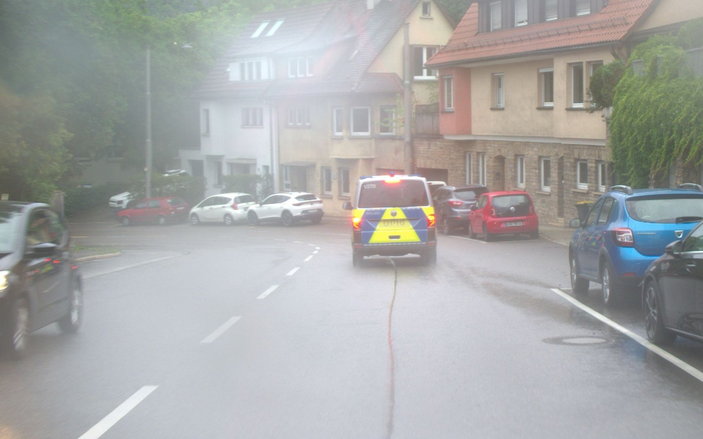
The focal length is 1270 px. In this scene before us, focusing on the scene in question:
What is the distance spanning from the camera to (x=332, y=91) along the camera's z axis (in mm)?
59679

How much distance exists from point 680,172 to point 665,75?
227cm

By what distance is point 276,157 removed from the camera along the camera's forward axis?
217ft

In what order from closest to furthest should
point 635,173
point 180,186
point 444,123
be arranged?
point 635,173
point 444,123
point 180,186

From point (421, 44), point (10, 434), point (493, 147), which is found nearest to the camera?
point (10, 434)

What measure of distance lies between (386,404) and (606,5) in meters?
32.4

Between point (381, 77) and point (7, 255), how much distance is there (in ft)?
154

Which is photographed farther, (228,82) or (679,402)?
(228,82)

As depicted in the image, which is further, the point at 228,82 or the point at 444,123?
the point at 228,82

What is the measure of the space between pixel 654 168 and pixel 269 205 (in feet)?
102

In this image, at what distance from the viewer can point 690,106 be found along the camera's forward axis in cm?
2531

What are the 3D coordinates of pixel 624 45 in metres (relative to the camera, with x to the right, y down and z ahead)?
(7.83, -4.97, 36.44)

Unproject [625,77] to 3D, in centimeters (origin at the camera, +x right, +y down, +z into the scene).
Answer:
(727, -374, 3357)

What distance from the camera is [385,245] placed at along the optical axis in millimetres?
26600

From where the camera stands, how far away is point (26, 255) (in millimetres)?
12083

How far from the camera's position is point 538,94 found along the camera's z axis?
44.5 m

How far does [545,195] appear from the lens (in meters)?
44.8

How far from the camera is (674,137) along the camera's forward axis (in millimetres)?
27213

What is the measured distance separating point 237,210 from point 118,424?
52.7 meters

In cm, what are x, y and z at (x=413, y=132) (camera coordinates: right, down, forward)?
(279, -391, 5746)

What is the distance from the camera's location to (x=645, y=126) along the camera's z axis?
29605mm

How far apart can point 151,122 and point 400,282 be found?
57891 millimetres

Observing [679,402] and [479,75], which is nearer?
[679,402]
